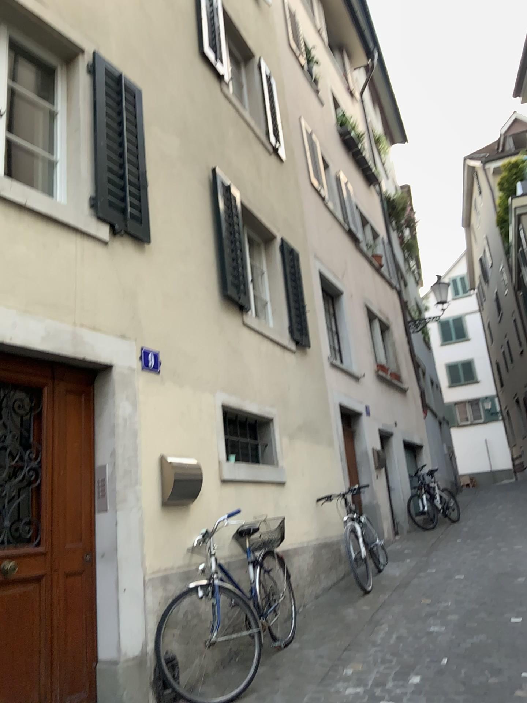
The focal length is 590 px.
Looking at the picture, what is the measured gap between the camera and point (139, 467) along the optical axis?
12.5 feet

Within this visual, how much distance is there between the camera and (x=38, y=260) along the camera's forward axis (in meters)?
3.47

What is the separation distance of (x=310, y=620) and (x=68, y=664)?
2339mm

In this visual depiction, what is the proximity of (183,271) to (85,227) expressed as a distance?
1.16m

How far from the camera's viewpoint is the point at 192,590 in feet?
12.2

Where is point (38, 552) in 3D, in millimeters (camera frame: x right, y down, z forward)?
(-1242, 1111, 3234)

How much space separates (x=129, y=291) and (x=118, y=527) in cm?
158

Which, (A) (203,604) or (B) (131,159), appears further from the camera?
(B) (131,159)

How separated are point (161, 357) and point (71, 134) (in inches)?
66.6

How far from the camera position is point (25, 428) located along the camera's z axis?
3.38 meters

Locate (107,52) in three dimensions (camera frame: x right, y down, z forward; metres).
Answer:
(-1.20, -2.26, 4.48)

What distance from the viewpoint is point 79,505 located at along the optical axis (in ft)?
11.7

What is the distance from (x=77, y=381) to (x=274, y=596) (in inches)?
88.7

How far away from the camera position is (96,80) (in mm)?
4305

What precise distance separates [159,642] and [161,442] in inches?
48.9

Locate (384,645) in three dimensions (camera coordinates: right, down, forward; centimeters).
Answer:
(85, 210, 417)

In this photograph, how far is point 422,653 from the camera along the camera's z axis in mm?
3939

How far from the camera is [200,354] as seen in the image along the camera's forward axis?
4.86 meters

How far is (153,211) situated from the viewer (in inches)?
180
